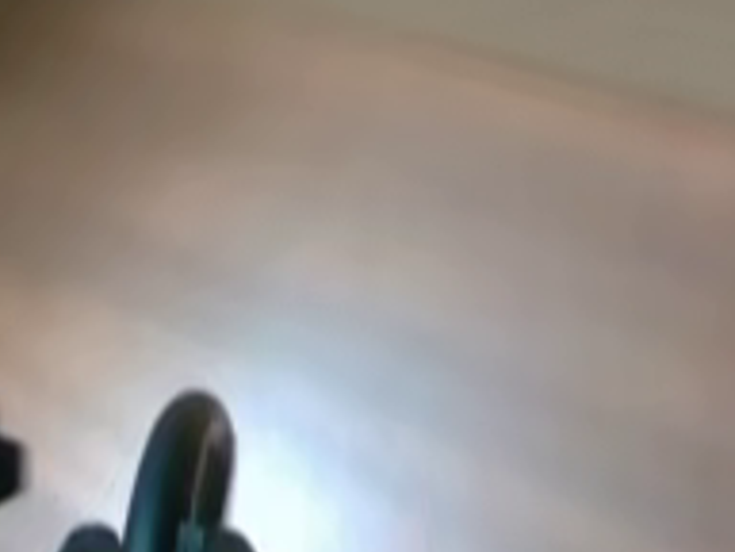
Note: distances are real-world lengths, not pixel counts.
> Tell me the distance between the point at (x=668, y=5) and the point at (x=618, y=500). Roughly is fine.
26 centimeters.
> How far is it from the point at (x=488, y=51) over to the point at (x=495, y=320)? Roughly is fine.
20 centimeters.
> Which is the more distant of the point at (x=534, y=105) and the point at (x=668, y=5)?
The point at (x=534, y=105).
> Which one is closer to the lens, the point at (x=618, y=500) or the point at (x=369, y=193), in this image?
The point at (x=618, y=500).
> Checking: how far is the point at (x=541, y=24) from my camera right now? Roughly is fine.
77 centimeters.
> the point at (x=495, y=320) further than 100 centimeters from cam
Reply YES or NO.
NO.
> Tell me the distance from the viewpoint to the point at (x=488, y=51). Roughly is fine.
82 centimeters.
